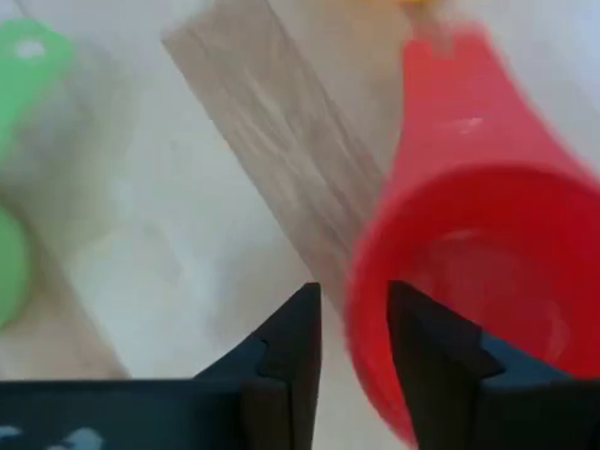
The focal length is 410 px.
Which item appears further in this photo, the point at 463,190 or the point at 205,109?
the point at 205,109

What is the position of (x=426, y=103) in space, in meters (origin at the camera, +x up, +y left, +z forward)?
(0.044, -0.046, 0.146)

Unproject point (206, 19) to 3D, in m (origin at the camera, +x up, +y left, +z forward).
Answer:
(0.086, 0.039, 0.170)

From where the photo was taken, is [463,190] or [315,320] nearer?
[315,320]

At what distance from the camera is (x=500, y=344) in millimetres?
68

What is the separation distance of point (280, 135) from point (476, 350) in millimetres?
122

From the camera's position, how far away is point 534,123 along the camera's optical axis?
0.152m

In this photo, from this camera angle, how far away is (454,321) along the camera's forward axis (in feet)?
0.255

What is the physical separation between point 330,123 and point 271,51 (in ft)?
0.126

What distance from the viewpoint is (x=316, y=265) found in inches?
6.50

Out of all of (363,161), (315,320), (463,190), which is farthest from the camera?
(363,161)

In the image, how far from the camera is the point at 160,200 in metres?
0.170

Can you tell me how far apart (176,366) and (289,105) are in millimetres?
117

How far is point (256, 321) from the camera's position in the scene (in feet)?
0.546

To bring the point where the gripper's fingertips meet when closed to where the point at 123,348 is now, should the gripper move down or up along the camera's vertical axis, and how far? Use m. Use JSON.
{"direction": "down", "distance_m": 0.031}

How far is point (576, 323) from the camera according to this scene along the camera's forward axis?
133 mm

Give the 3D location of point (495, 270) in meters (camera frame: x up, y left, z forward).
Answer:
(-0.017, -0.073, 0.148)

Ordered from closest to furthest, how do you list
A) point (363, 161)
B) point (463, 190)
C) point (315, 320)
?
1. point (315, 320)
2. point (463, 190)
3. point (363, 161)

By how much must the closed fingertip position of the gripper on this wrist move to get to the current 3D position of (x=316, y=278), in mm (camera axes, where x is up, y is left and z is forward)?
(-1, 8, 56)

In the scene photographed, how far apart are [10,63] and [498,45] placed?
0.598 feet

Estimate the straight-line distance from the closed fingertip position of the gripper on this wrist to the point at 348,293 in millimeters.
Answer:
56

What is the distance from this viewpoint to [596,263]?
0.401ft

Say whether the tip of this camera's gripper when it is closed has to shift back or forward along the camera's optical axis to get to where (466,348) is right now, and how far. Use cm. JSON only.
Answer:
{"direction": "back", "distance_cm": 4.2}

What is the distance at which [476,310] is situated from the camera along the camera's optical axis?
5.92 inches

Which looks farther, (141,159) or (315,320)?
(141,159)

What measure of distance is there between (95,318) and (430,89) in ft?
0.536

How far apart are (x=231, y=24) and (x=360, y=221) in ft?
0.320
